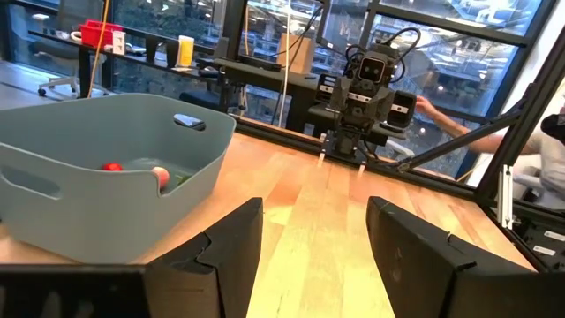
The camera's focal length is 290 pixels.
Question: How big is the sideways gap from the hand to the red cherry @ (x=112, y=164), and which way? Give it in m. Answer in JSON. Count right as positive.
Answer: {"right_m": -0.270}

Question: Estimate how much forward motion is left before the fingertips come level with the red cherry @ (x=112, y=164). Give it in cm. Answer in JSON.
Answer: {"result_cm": 30.2}

